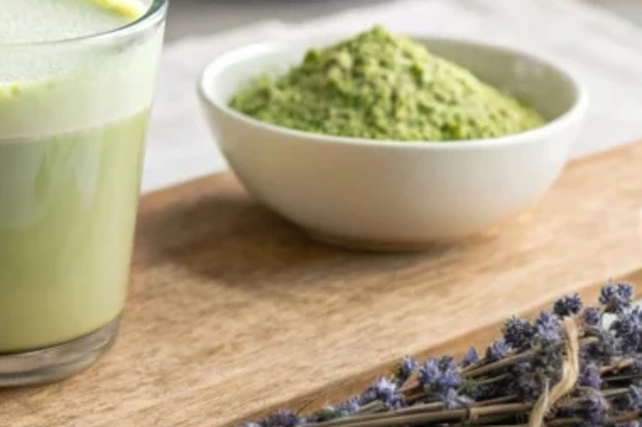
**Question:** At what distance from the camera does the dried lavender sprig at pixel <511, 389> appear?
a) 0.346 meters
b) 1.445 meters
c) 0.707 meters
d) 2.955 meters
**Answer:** c

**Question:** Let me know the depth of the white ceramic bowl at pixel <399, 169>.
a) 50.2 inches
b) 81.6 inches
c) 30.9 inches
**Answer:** c

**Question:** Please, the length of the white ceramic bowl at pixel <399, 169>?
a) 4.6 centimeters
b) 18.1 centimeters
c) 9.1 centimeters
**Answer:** c

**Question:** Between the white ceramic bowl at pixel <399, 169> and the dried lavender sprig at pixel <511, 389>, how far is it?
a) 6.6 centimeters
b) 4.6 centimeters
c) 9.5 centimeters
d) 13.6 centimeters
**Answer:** c

